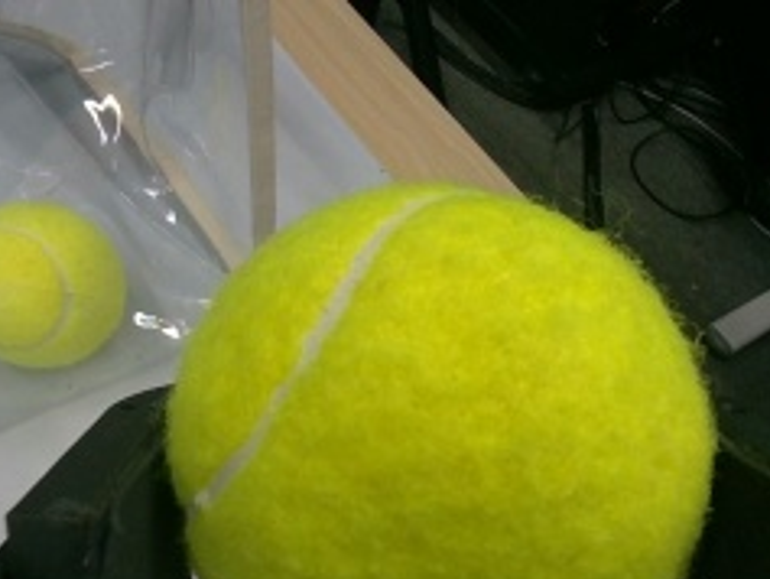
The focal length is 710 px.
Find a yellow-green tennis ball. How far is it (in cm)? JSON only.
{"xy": [34, 271], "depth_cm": 26.1}
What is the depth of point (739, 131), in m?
1.673
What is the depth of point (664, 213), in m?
1.505
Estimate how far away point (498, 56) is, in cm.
158.7
